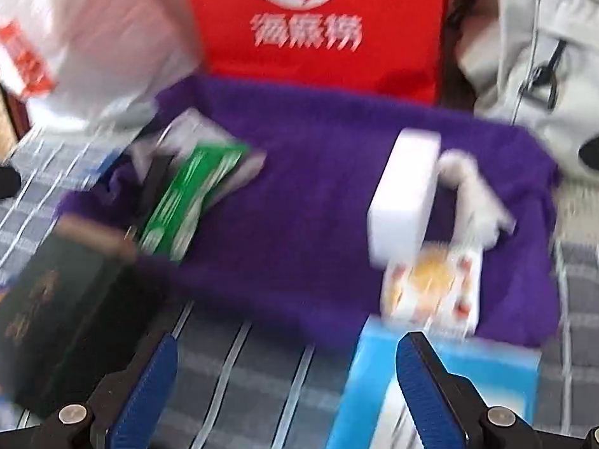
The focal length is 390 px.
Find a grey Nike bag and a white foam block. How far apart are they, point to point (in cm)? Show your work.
Grey Nike bag: pixel (595, 56), depth: about 20.8 cm
White foam block: pixel (404, 194), depth: about 21.7 cm
Offset across the image: about 20.5 cm
Depth offset = 21.7 - 20.8 = 0.9 cm
Straight-line distance = sqrt(offset across the image^2 + depth offset^2) = sqrt(20.5^2 + 0.9^2) = 20.5 cm
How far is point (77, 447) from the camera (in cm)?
6.2
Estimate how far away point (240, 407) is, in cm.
21.0
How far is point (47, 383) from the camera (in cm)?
16.9
